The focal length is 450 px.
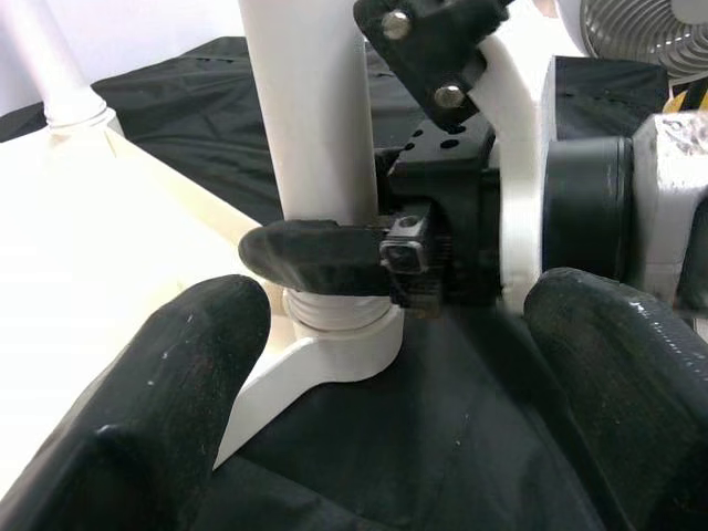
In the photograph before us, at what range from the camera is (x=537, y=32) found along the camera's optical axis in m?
0.10

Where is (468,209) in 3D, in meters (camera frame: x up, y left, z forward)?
(0.013, -0.027, 0.110)

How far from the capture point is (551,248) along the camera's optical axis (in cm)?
11.0

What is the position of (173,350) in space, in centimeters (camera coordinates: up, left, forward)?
(-1.2, 2.7, 6.5)

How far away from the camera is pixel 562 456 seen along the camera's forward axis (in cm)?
16.0

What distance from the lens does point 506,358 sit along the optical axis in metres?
0.19

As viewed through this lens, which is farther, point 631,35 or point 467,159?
point 631,35

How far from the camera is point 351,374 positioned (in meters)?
0.18

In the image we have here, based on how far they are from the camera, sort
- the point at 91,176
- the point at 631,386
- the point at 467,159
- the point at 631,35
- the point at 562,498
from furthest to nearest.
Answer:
the point at 631,35 → the point at 91,176 → the point at 562,498 → the point at 467,159 → the point at 631,386

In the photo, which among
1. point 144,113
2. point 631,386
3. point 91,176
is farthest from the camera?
point 144,113

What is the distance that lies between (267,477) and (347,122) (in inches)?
4.84

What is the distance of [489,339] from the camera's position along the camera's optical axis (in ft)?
0.65

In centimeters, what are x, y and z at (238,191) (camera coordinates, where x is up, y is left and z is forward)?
(4.6, 7.5, 28.3)

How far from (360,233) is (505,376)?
0.10 meters

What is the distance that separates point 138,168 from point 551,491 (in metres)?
0.29

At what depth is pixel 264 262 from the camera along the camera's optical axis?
13.8 cm

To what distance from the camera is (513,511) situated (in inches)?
5.74

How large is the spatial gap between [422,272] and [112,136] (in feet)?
0.91

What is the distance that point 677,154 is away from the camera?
0.10 m

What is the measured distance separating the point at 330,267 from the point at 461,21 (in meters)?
0.07

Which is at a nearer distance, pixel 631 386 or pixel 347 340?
pixel 631 386

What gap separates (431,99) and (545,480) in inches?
5.27

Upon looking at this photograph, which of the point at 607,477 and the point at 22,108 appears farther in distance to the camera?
the point at 22,108
